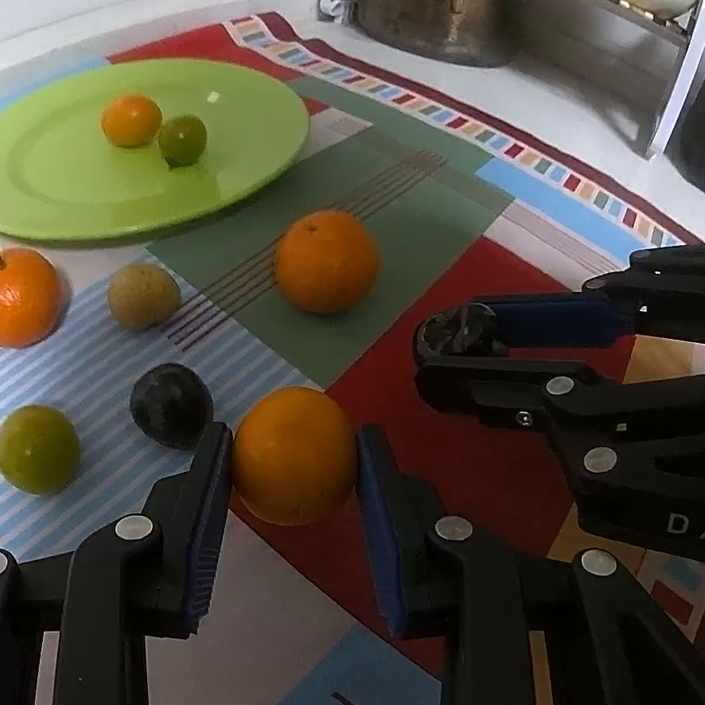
would the orange at <296, 442> be more than 2 inches across
1) Yes
2) No
Answer: 2)
Which one is closer to the lens, the orange at <296, 442> or the green plate at <40, 173>, in this image?
1) the orange
2) the green plate
Answer: 1)
